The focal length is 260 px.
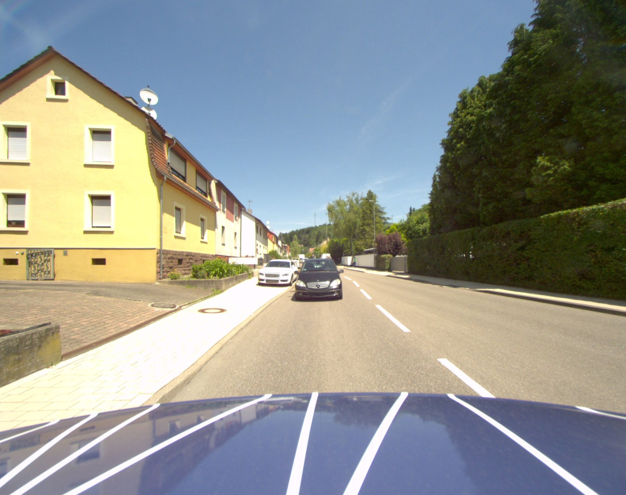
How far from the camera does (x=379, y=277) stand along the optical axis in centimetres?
2076

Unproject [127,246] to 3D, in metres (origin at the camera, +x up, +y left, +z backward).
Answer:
(0.03, 7.96, -11.45)

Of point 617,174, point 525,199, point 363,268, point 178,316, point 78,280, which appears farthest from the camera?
point 363,268

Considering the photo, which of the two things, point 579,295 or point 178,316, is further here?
point 579,295

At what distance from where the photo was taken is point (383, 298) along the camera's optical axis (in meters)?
10.5

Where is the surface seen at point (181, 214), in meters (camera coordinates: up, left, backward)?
(1.74, 7.10, -14.45)

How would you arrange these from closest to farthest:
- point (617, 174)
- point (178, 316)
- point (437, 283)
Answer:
point (178, 316), point (617, 174), point (437, 283)

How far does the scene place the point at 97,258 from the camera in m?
11.3

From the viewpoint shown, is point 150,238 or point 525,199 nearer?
point 150,238

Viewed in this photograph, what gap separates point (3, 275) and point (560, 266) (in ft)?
70.3

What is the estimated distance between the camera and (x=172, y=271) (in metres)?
12.9

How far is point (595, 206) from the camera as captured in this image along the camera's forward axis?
8.73 m

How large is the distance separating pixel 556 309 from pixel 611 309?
3.59 feet

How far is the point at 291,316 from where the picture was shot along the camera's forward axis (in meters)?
7.76

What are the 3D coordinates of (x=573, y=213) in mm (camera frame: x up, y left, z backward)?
(1274, -9834, -9953)

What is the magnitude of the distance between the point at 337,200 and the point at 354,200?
3602 millimetres

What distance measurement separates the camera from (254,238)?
3857 centimetres

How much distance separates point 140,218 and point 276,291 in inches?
266

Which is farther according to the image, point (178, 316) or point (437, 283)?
point (437, 283)

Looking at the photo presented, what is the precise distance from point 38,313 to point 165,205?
737cm

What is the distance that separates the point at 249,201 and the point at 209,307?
1343 inches

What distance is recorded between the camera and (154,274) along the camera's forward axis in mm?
11368

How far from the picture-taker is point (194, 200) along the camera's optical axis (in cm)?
1598
